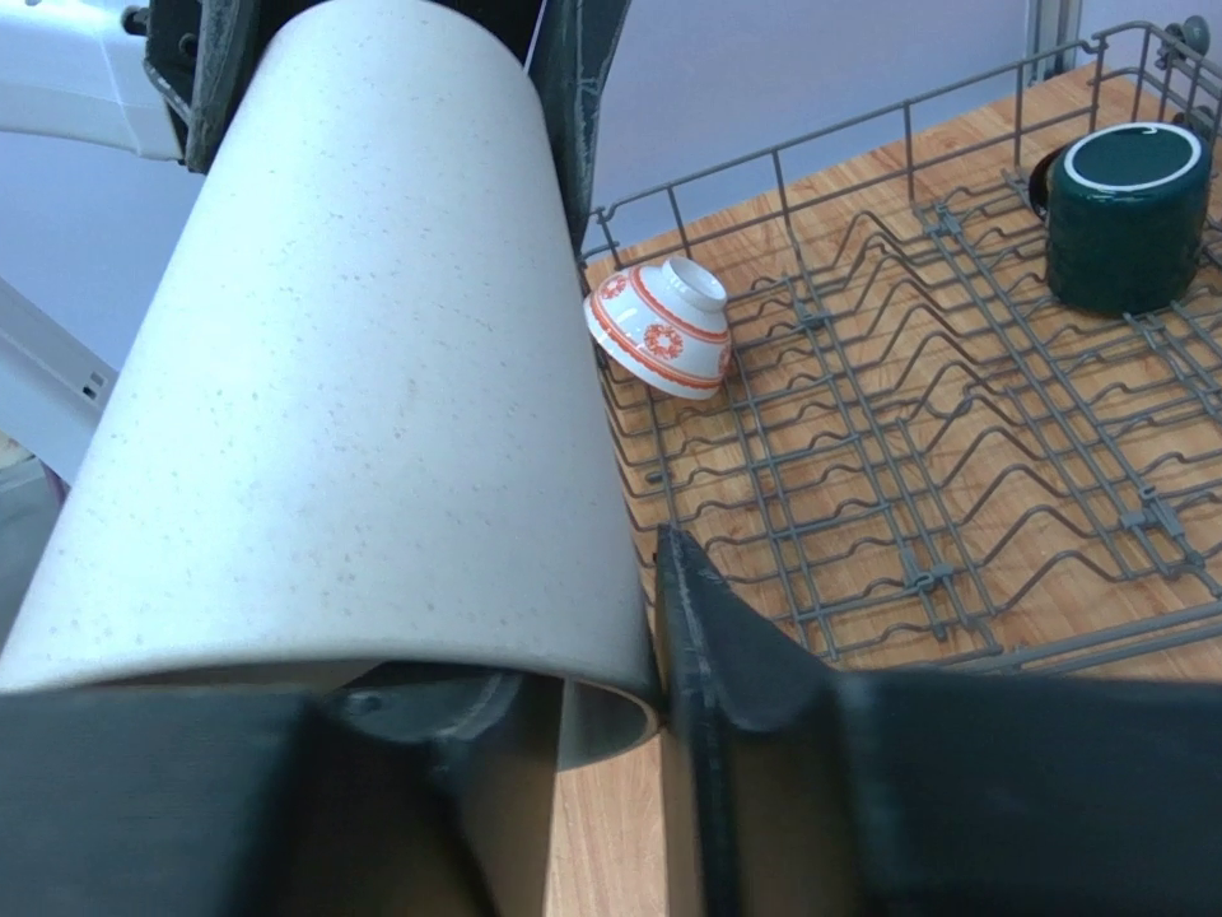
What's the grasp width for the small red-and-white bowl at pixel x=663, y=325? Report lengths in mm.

Something like 101 mm.

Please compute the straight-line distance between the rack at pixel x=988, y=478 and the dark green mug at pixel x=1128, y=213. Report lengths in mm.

Around 175 mm, point to point.

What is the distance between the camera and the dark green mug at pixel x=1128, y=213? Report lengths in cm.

Roughly 47.8 cm.

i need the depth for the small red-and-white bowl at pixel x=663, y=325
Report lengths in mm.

535 mm or so.

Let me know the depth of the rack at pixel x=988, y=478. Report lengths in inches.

Its depth is about 19.4 in.

